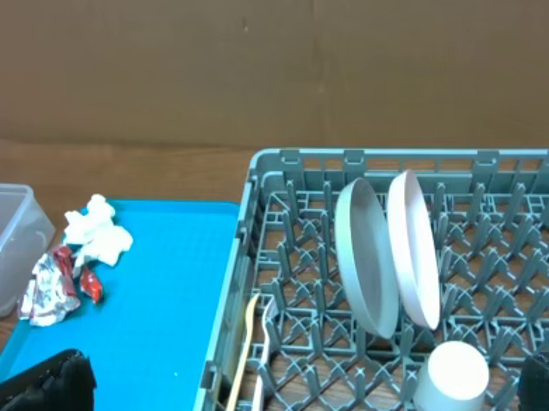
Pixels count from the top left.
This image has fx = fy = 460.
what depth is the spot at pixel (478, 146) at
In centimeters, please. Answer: I'd say 73.7 centimetres.
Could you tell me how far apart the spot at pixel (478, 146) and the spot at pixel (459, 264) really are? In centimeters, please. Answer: It comes to 23.5 centimetres.
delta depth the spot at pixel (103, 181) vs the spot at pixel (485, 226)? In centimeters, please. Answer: Looks like 23.3 centimetres.
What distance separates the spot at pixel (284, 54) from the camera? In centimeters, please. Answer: 68.1 centimetres from the camera.
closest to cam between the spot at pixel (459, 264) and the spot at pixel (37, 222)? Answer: The spot at pixel (459, 264) is nearer the lens.
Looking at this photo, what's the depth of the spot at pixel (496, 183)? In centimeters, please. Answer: It's 64.8 centimetres away.
